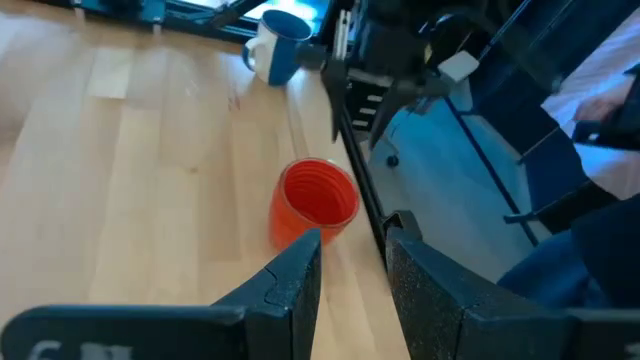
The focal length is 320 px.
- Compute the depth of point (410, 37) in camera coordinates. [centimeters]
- Point (410, 37) appears at a camera distance of 32 centimeters.
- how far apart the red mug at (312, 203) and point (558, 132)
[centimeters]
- A string stretched from the red mug at (312, 203) to point (558, 132) would measure 241 centimeters.
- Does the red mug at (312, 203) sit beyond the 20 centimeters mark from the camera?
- Yes.
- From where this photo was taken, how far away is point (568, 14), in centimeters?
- From where the picture was taken, point (568, 14) is about 198 centimeters away.
